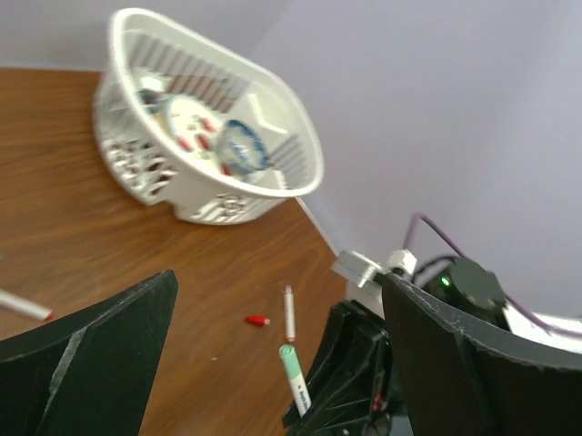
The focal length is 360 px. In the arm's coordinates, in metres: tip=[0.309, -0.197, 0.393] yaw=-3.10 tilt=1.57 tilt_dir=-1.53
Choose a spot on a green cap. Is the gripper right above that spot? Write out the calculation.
Green cap: pixel (287, 353)
Going straight down, the gripper lands at: (51, 432)
Gap right in the picture ~ 0.102 m
Gap up in the picture ~ 0.030 m
Picture right, in the arm's axes = (cos(yaw), sin(yaw)) = (cos(-3.10), sin(-3.10)) = (-0.999, -0.042)
Picture up, in the arm's axes = (-sin(yaw), cos(yaw)) = (0.042, -0.999)
Move = gap right * picture right + gap up * picture up = 0.102 * (-0.999, -0.042) + 0.030 * (0.042, -0.999) = (-0.101, -0.034) m
Target = tip + move = (0.309, -0.197) + (-0.101, -0.034) = (0.208, -0.231) m
Distance to move = sqrt((-0.101)**2 + (-0.034)**2) = 0.107 m
Lined up (within 0.02 m)? 0.107 >= 0.02, so no
